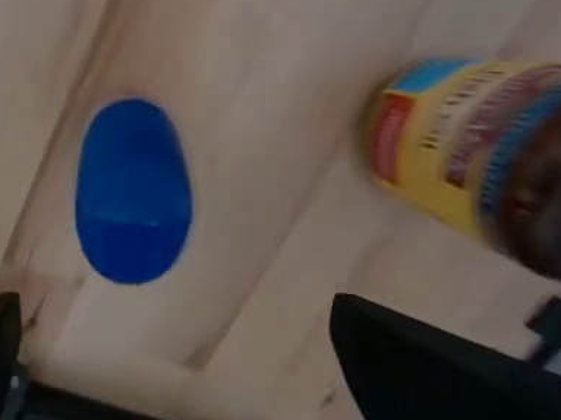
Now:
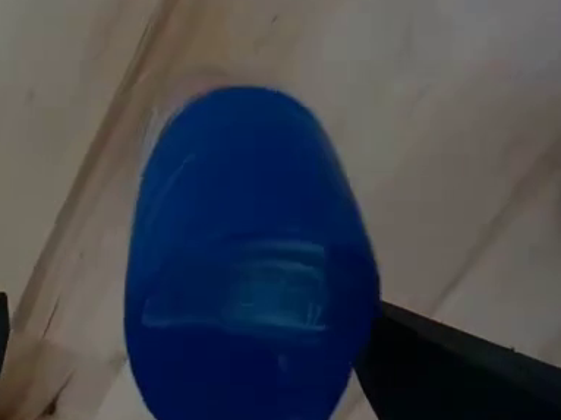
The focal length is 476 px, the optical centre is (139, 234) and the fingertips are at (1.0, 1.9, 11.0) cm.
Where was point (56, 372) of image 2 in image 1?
[36, 293]
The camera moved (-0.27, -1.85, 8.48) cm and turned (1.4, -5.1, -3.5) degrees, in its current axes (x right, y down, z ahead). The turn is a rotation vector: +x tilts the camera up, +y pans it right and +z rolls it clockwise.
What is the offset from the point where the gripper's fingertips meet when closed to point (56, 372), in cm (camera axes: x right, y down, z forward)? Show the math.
Match in image 1: (36, 293)
Lens distortion: small
With the camera's turn undone = (36, 293) rotated by (-1.4, 5.1, 3.5) degrees = (76, 299)
Shift in y = 299 - 372 = -73 px
Pixels from centre = 299 - 234 = 65 px
Depth = (focal length × move down - pixels from centre × move ahead) / shift = (476 × (-1.85) - 65 × 8.48) / (-73) = (-880.6 - 551.2) / (-73) = -1431.8 / (-73) = 19.6 cm
Right of the camera = (x - centre x) × depth / focal length = (56 - 139) × 19.6 / 476 = -3.4 cm
Down from the camera = (y - centre y) × depth / focal length = (372 - 234) × 19.6 / 476 = 5.7 cm
Offset = (right, down, depth) - fingertips = (-3.4, 5.7, 19.6) - (1.0, 1.9, 11.0) = (-4.4, 3.8, 8.6) cm
Between the fingers? no
